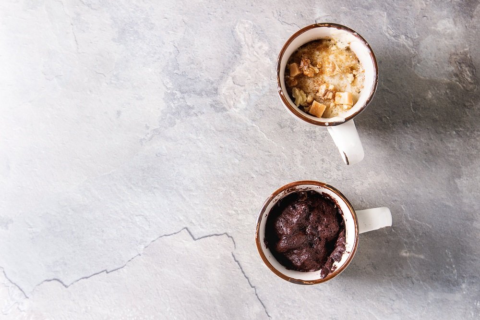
I need to know: is the white ceramic mug at pixel x=370, y=82 over 5.9 in from the camera? (Y/N)
Y.
how far is it the spot at x=474, y=211 to the brown glaze rim at pixel x=262, y=213
Report lengths in inches.
7.9
please estimate depth for the brown glaze rim at pixel x=262, y=213
Report lengths in inches.
14.7
Camera distance of the spot at x=474, y=211? Report lengths in inches.
16.6
Estimate how far from the lens the chocolate mug cake at pixel x=306, y=232 is. Report lengths in inches.
15.0
Length of the straight line joining the chocolate mug cake at pixel x=306, y=232 and the white ceramic mug at pixel x=370, y=82? Report lengths in inches.
5.2
distance from camera to the spot at x=416, y=15? Report lengths in inches.
16.8
